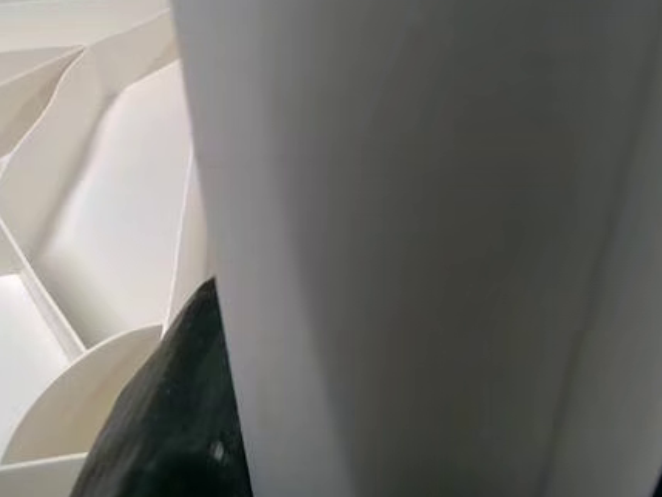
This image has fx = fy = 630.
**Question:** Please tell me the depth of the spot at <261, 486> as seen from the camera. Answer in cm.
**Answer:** About 6.3cm.

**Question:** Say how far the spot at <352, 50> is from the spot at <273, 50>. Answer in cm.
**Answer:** About 0.6cm.

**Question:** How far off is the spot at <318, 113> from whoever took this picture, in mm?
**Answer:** About 50mm.

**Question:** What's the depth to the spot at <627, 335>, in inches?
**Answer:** About 2.3in.

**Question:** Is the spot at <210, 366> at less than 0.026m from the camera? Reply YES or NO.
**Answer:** NO.

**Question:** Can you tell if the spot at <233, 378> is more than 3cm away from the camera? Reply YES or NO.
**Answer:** YES.

